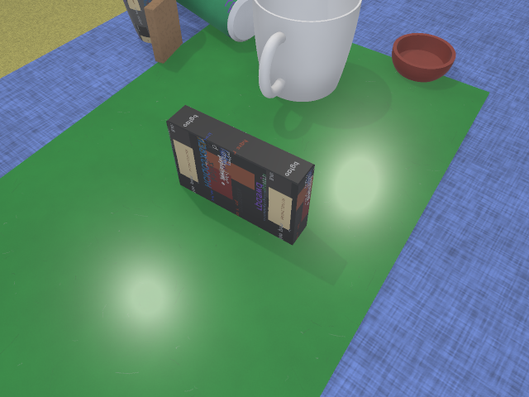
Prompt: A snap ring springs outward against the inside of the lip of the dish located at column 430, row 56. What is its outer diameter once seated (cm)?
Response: 6 cm

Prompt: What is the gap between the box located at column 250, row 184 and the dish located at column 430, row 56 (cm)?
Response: 21 cm

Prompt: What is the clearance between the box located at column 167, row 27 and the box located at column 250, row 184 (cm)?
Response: 16 cm

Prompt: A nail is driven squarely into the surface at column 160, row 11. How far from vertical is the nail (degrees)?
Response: 90°

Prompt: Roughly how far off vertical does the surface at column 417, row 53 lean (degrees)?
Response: 88°

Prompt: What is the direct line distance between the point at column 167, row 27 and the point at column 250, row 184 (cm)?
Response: 24 cm

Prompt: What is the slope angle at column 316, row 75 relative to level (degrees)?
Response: 83°

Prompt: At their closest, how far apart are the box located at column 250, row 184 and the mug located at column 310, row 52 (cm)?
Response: 8 cm

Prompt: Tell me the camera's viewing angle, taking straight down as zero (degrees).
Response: 38°

